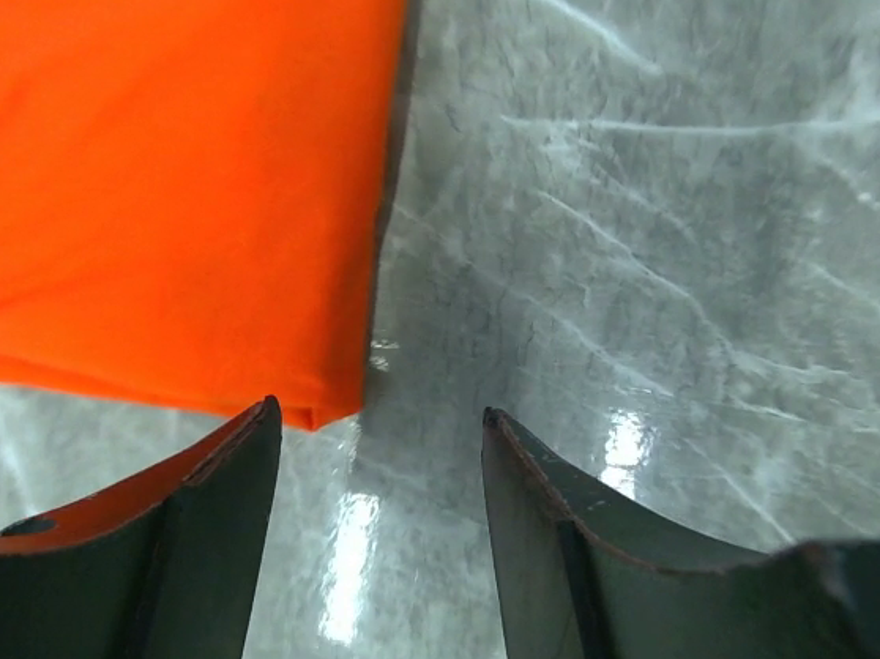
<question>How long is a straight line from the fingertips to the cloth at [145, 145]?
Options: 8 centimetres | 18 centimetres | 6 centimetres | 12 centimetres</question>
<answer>12 centimetres</answer>
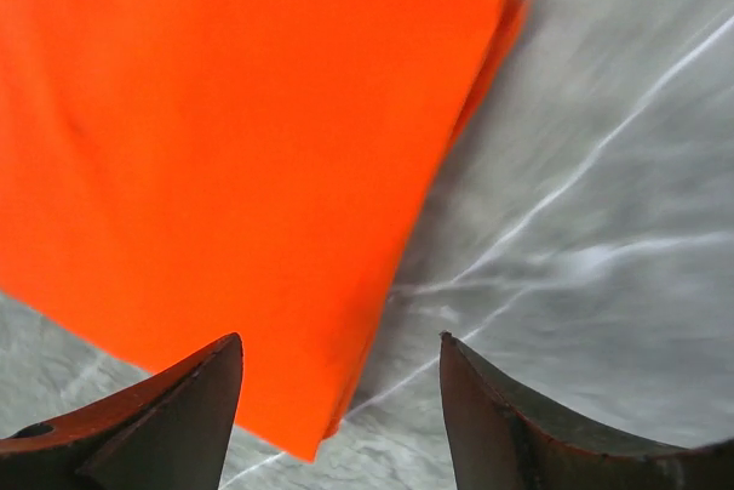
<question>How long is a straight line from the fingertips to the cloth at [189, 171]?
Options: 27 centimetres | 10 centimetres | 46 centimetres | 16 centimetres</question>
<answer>10 centimetres</answer>
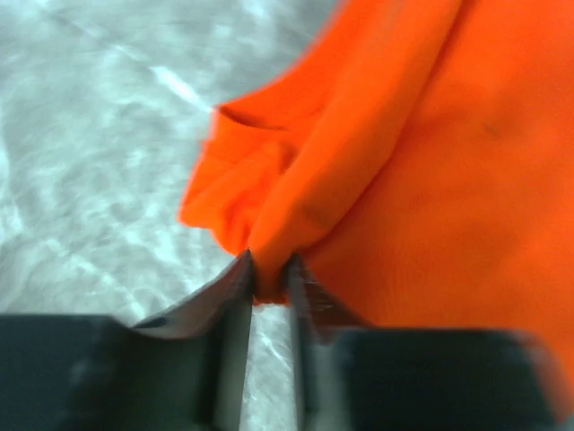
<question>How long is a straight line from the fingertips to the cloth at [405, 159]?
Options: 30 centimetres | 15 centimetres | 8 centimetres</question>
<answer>8 centimetres</answer>
